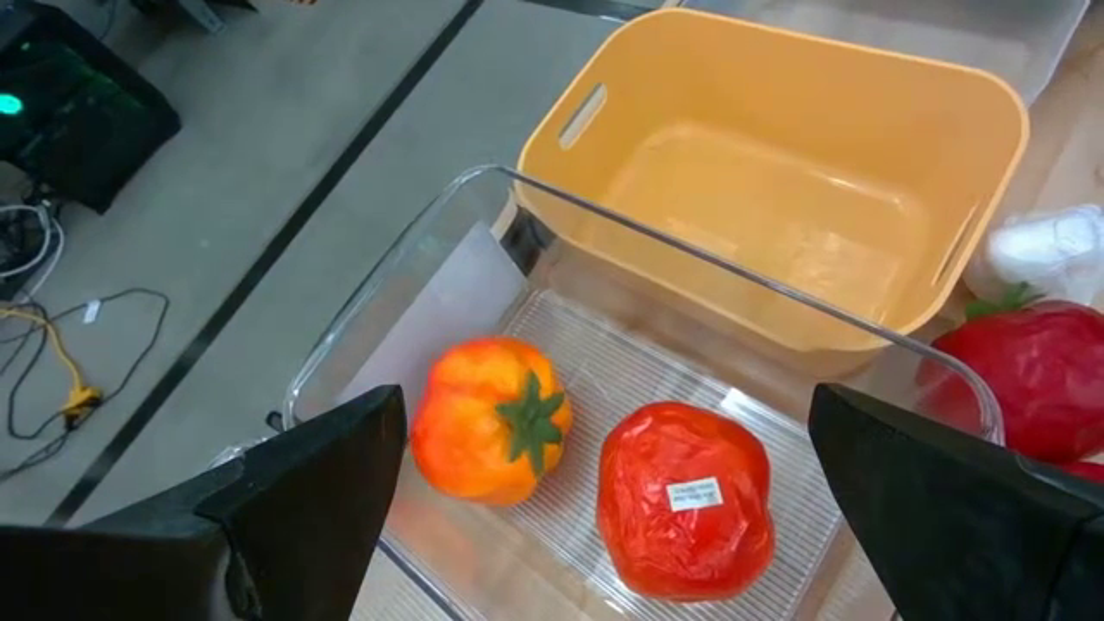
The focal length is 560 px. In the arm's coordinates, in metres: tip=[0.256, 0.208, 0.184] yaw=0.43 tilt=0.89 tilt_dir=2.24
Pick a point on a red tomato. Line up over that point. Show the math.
Red tomato: pixel (685, 497)
Going straight down, the gripper lands at: (675, 516)
Offset right in the image ~ 0.005 m
Offset up in the image ~ 0.006 m
Image right, in the arm's axes = (cos(yaw), sin(yaw)) = (cos(0.43), sin(0.43)) = (0.909, 0.417)
Image up, in the arm's axes = (-sin(yaw), cos(yaw)) = (-0.417, 0.909)
Move = offset right * image right + offset up * image up = 0.005 * (0.909, 0.417) + 0.006 * (-0.417, 0.909) = (0.002, 0.008) m
New position = tip + move = (0.256, 0.208) + (0.002, 0.008) = (0.258, 0.216) m
Distance to move = sqrt(0.002**2 + 0.008**2) = 0.008 m
Already lined up (within 0.02 m)? 0.008 < 0.02, so yes
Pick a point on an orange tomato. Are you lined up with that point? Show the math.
Orange tomato: pixel (492, 416)
Going straight down, the gripper lands at: (675, 516)
Offset right in the image ~ -0.074 m
Offset up in the image ~ 0.045 m
Image right, in the arm's axes = (cos(yaw), sin(yaw)) = (cos(0.43), sin(0.43)) = (0.909, 0.417)
Image up, in the arm's axes = (-sin(yaw), cos(yaw)) = (-0.417, 0.909)
Move = offset right * image right + offset up * image up = -0.074 * (0.909, 0.417) + 0.045 * (-0.417, 0.909) = (-0.086, 0.010) m
New position = tip + move = (0.256, 0.208) + (-0.086, 0.010) = (0.170, 0.218) m
Distance to move = sqrt((-0.086)**2 + 0.010**2) = 0.087 m
Lined up (within 0.02 m)? 0.087 >= 0.02, so no
